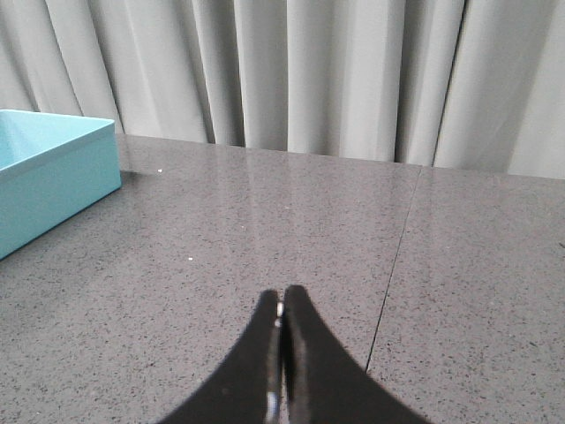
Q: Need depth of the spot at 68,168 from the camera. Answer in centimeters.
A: Somewhere near 56.0 centimeters.
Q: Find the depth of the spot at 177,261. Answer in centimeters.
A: 48.7 centimeters, roughly.
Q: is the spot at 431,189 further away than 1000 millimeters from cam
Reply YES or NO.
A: NO
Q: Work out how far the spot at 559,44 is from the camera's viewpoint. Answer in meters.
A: The camera is 0.587 meters from the spot at 559,44.
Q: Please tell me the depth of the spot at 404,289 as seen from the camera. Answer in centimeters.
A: Its depth is about 42.9 centimeters.
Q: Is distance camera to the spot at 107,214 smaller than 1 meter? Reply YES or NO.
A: YES
